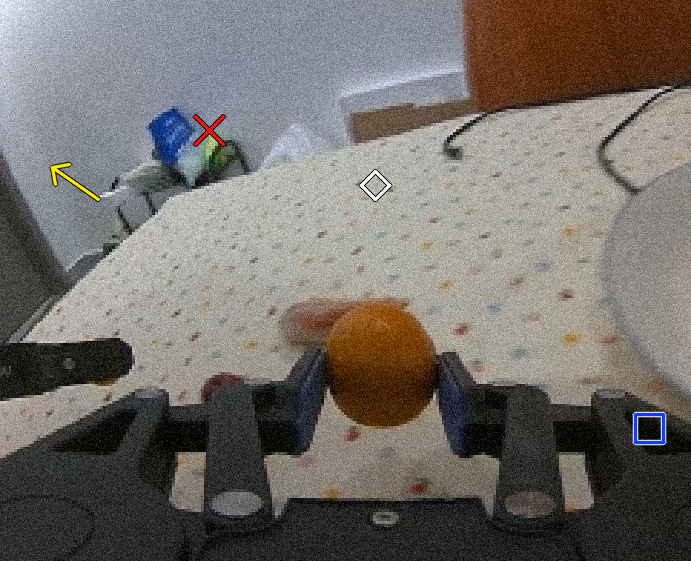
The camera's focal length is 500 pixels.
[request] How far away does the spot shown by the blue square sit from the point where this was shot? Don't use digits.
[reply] seven centimetres
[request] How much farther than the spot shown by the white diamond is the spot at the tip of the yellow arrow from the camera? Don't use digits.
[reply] one hundred ninety-five centimetres
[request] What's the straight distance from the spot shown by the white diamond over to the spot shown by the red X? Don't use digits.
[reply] one hundred seventy-five centimetres
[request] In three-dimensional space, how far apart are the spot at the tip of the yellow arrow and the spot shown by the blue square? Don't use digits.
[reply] two hundred ninety-three centimetres
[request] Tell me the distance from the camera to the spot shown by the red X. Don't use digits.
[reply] one hundred ninety-nine centimetres
